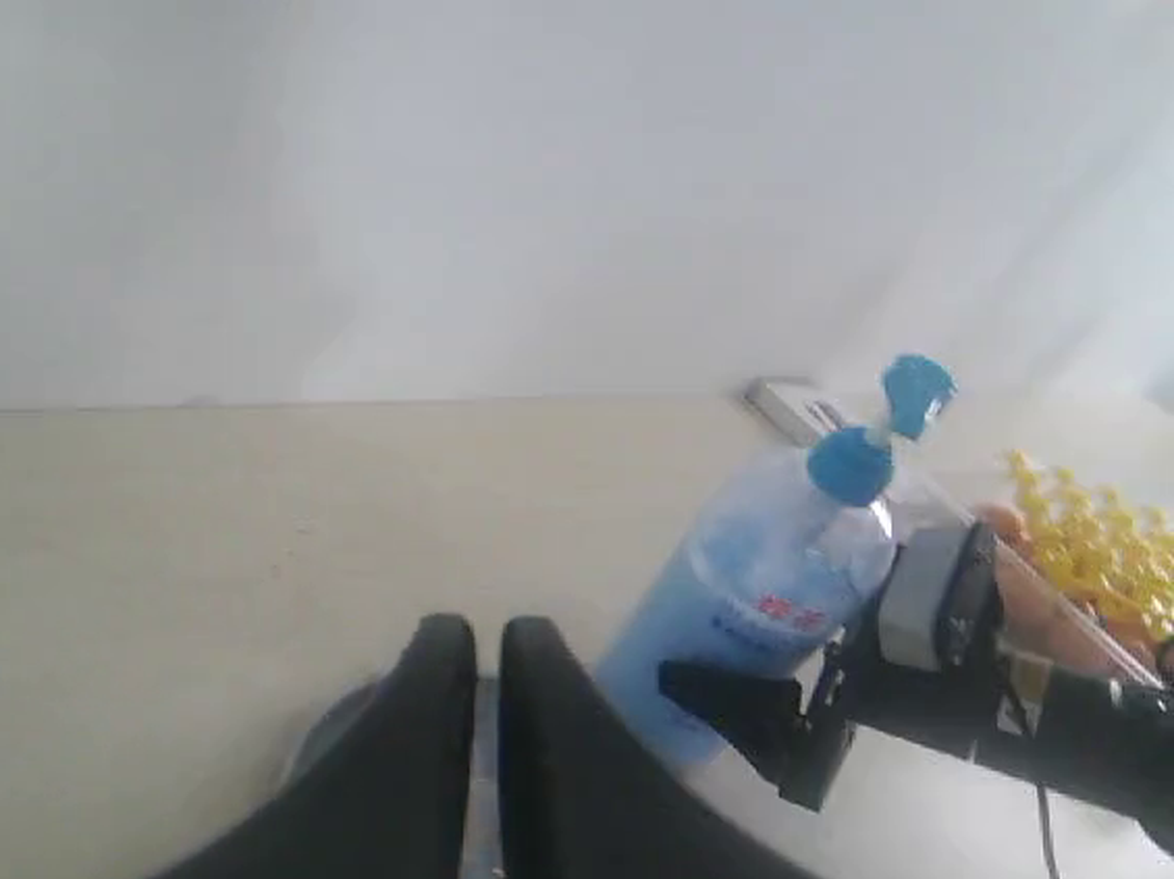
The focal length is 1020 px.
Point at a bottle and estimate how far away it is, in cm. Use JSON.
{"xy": [788, 549], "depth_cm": 46.3}
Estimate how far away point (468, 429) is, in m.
0.75
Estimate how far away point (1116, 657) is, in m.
0.77
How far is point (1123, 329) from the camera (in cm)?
130.7
